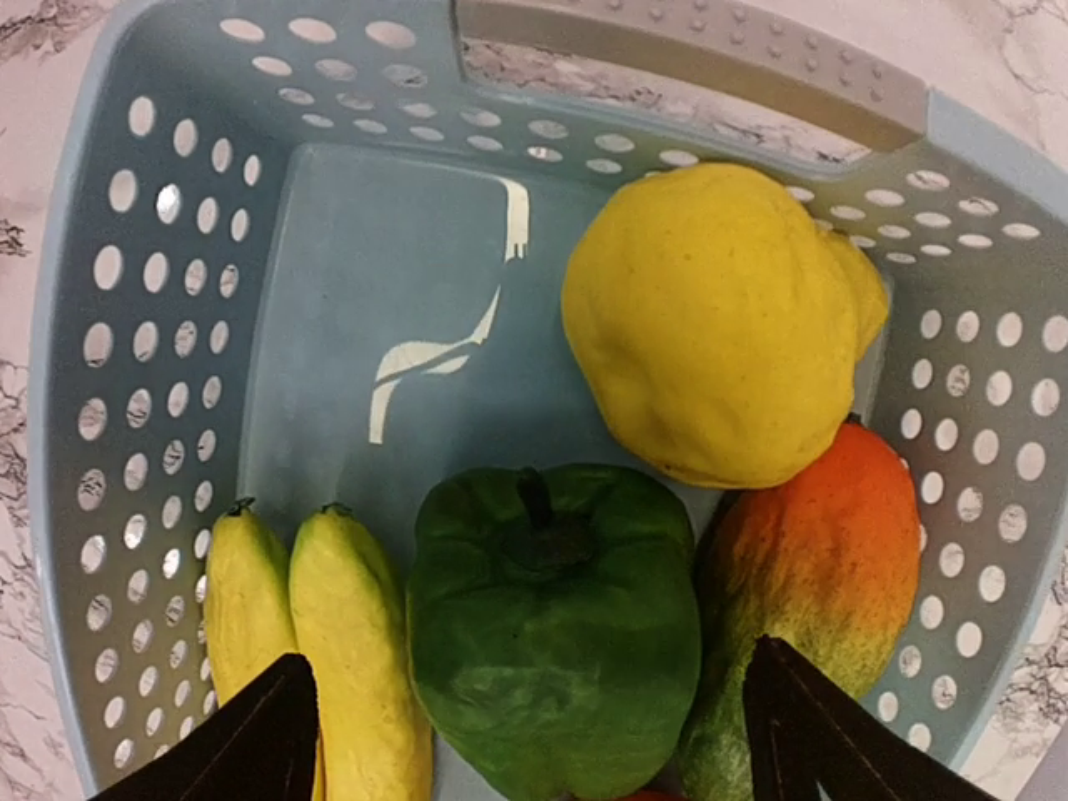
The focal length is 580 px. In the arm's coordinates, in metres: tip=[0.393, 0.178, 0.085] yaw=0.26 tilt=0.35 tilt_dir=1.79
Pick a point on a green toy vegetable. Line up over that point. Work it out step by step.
Green toy vegetable: pixel (554, 624)
Spot straight below the gripper: (525, 667)
Gap right in the image ≈ 0.006 m
Gap up in the image ≈ 0.010 m
Image right, in the arm's axes = (cos(yaw), sin(yaw)) = (cos(0.26), sin(0.26)) = (0.966, 0.257)
Image up, in the arm's axes = (-sin(yaw), cos(yaw)) = (-0.257, 0.966)
Move = gap right · image right + gap up · image up = 0.006 · (0.966, 0.257) + 0.010 · (-0.257, 0.966) = (0.003, 0.011) m
New position = tip + move = (0.393, 0.178) + (0.003, 0.011) = (0.396, 0.189) m
Distance to move = √(0.003² + 0.011²) = 0.011 m
Lined up before the move (within 0.02 m)? 0.011 < 0.02, so yes
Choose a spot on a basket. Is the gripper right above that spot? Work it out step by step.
Basket: pixel (312, 232)
Spot straight below the gripper: (525, 667)
Gap right in the image ≈ -0.058 m
Gap up in the image ≈ 0.093 m
Image right, in the arm's axes = (cos(yaw), sin(yaw)) = (cos(0.26), sin(0.26)) = (0.966, 0.257)
Image up, in the arm's axes = (-sin(yaw), cos(yaw)) = (-0.257, 0.966)
Move = gap right · image right + gap up · image up = -0.058 · (0.966, 0.257) + 0.093 · (-0.257, 0.966) = (-0.080, 0.075) m
New position = tip + move = (0.393, 0.178) + (-0.080, 0.075) = (0.313, 0.253) m
Distance to move = √((-0.080)² + 0.075²) = 0.110 m
Lined up (within 0.02 m)? 0.110 ≥ 0.02, so no
